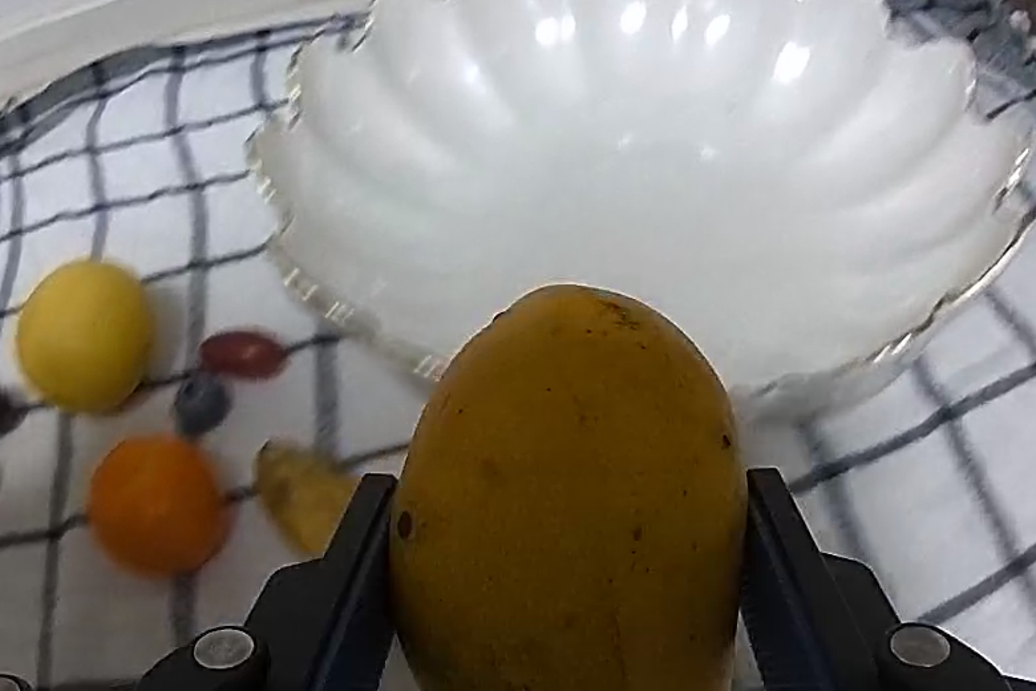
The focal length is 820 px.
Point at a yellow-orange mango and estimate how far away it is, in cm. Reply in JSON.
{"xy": [570, 572], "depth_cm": 9.1}
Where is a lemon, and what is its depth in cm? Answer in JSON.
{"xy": [85, 334], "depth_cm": 25.2}
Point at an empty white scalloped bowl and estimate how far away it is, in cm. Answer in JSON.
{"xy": [635, 132], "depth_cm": 38.1}
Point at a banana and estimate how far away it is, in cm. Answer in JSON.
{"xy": [304, 492], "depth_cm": 22.8}
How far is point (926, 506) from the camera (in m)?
0.242
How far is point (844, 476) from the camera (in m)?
0.252
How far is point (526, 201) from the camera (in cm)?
35.2
